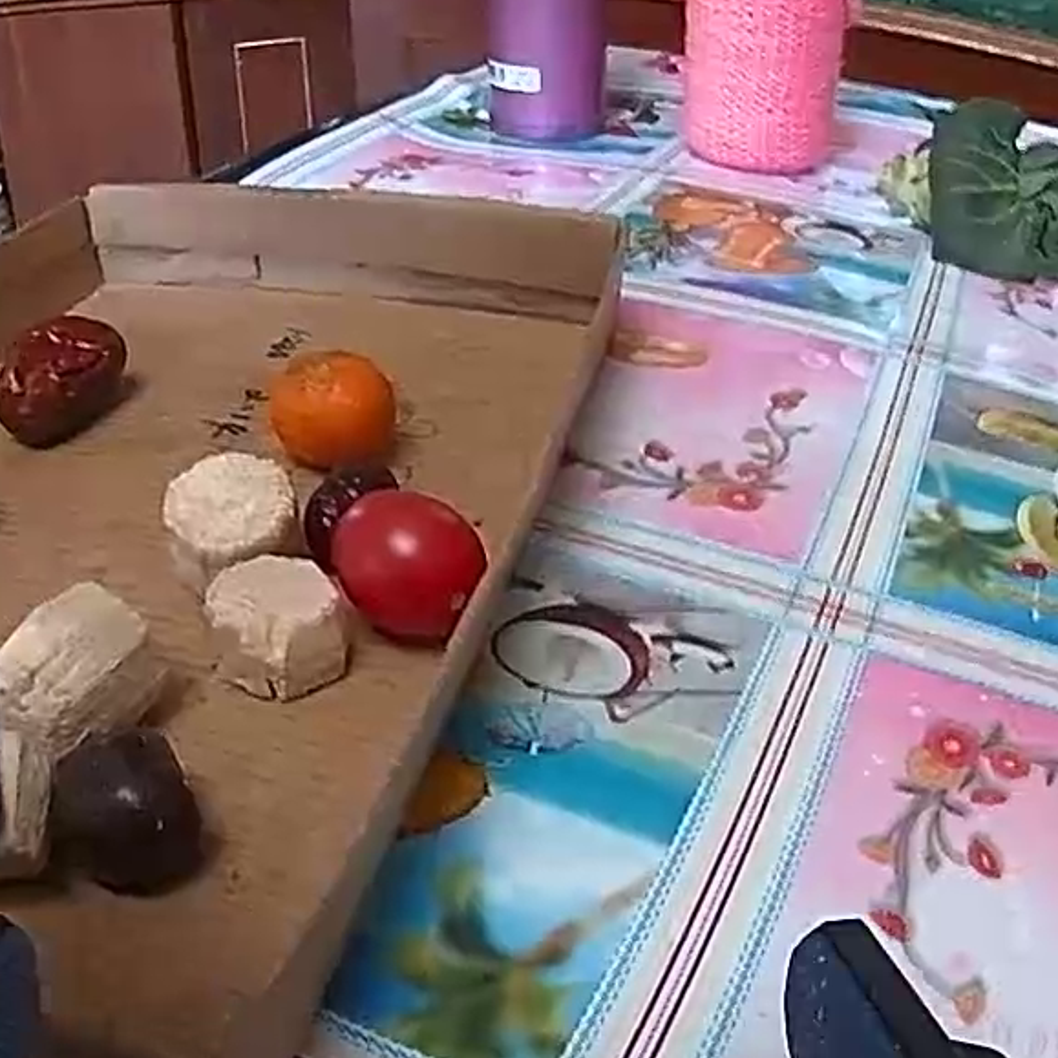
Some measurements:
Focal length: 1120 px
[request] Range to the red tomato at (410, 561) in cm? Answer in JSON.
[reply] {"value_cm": 22.0}
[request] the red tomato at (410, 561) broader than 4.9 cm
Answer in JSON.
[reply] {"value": false}
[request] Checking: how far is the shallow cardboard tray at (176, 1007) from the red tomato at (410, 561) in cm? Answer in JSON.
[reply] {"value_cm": 9.7}
